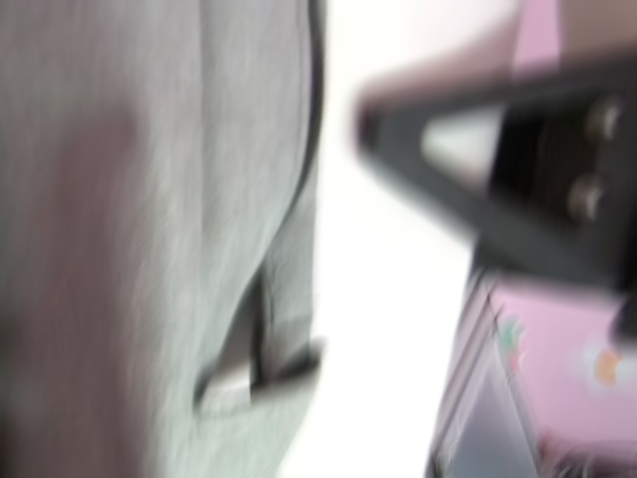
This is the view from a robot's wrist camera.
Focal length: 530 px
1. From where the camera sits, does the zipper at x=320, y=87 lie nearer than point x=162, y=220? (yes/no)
No
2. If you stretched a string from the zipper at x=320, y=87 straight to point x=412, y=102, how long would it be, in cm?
3 cm
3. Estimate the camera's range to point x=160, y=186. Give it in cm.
9 cm
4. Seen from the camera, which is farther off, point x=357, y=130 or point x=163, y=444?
Point x=357, y=130
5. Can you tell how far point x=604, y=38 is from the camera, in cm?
19 cm
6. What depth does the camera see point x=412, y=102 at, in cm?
15 cm
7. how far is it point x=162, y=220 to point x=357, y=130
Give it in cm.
7 cm
